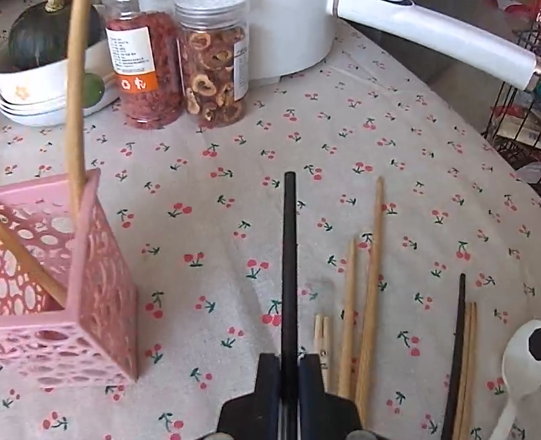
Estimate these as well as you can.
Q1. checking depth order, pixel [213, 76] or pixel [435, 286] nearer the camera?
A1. Pixel [435, 286] sits closer.

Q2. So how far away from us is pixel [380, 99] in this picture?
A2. It's about 38.8 cm away.

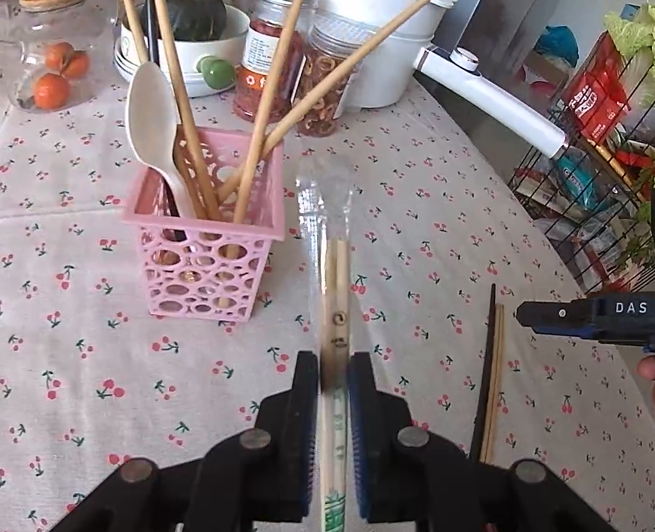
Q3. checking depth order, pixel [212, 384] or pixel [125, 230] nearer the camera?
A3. Pixel [212, 384] sits closer.

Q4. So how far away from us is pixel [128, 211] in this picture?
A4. It's about 15.6 cm away.

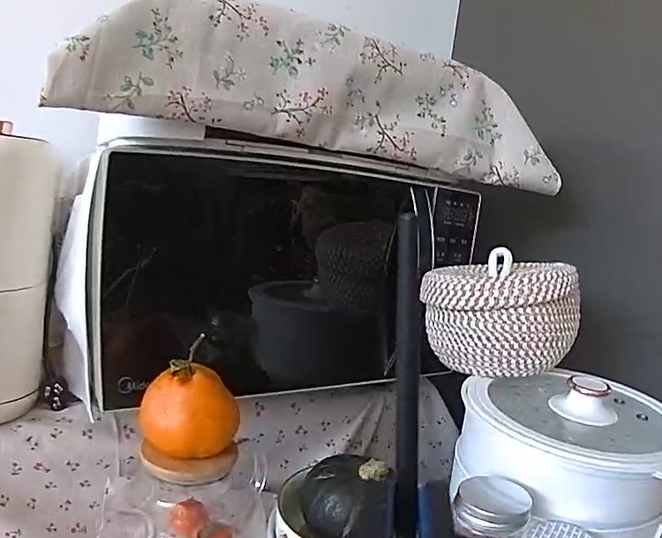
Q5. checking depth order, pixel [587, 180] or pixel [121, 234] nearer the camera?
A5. Pixel [121, 234] sits closer.

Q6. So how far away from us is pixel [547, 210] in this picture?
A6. It's about 77.8 cm away.

